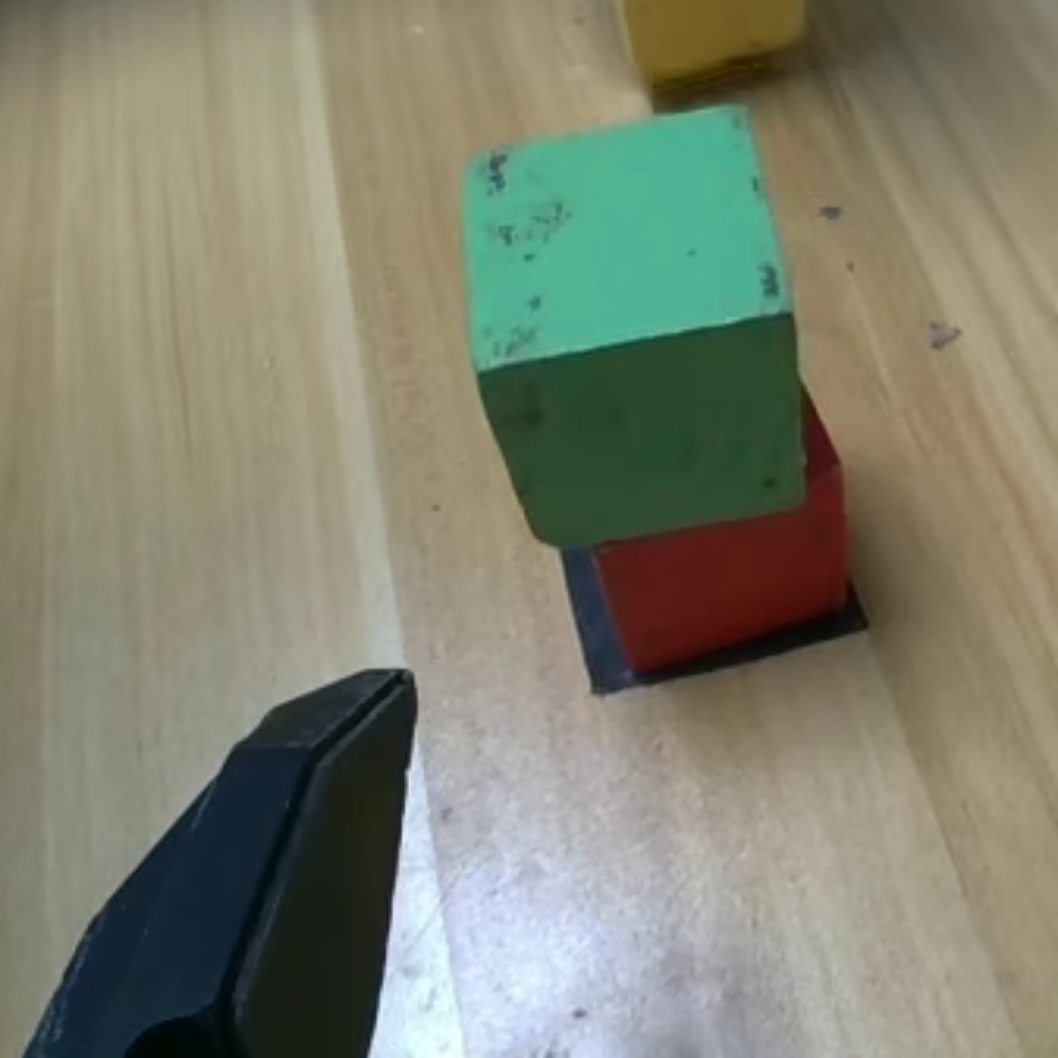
### Is the green block at pixel (635, 359) more than 5 centimetres wide, edge to edge?
No.

### What distance is the green block at pixel (635, 359) from the camera at? No need to be exact. Tell me briefly.
Its depth is about 15 centimetres.

### Along the viewing direction, how far away is the red block at pixel (704, 588)? No need to be exact. Tell me briefly.
Depth: 20 centimetres.

